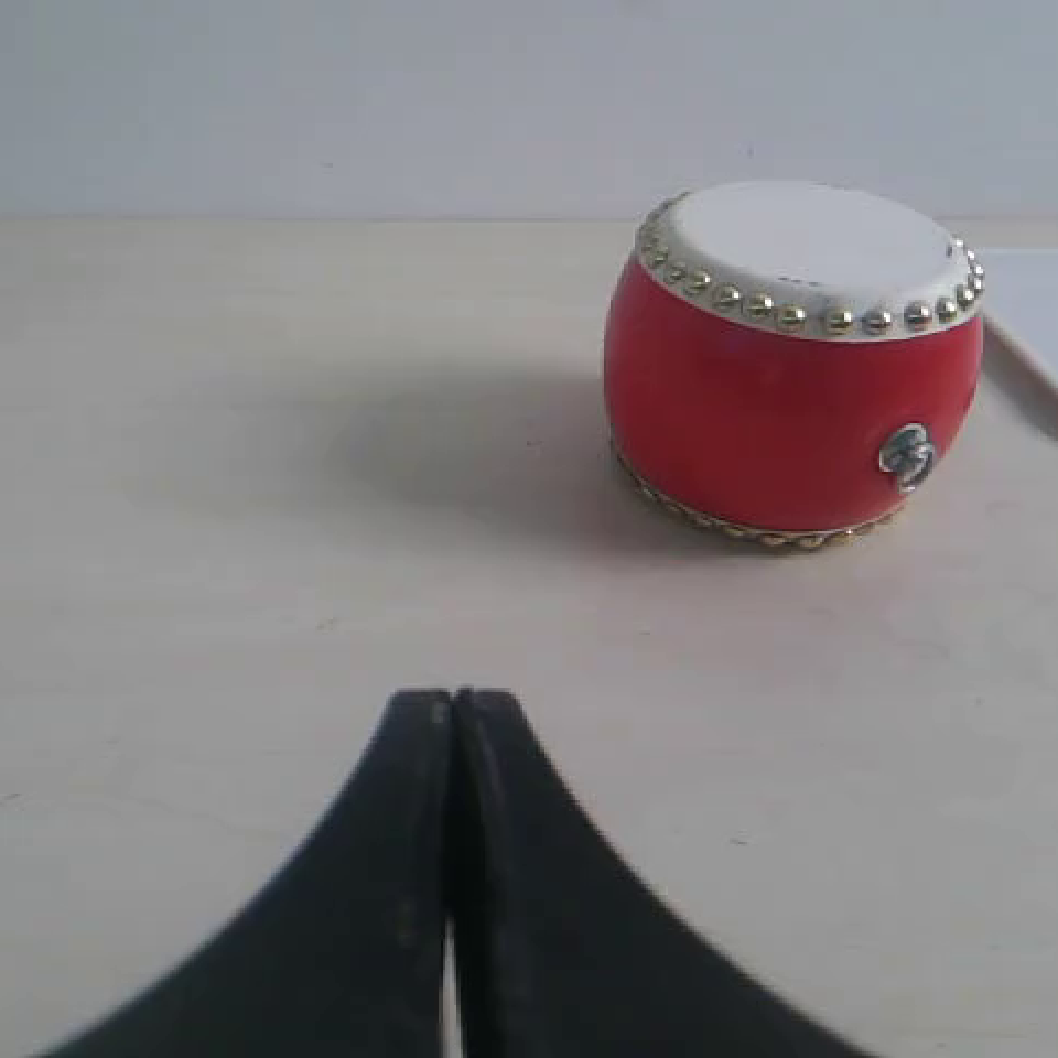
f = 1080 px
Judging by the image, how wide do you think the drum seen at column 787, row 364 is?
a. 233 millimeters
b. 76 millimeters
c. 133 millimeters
c
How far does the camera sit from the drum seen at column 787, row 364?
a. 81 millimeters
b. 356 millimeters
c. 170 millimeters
b
